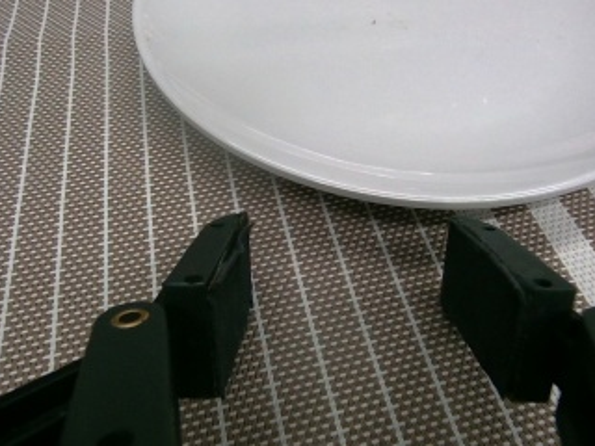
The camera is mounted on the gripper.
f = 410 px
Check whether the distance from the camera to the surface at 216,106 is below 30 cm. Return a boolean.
true
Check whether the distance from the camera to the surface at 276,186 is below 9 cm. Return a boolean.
false
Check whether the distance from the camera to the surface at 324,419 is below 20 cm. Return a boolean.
true
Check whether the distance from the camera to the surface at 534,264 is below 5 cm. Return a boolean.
false
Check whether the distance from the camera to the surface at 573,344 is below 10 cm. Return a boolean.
true
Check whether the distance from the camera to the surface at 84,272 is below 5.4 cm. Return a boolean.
false
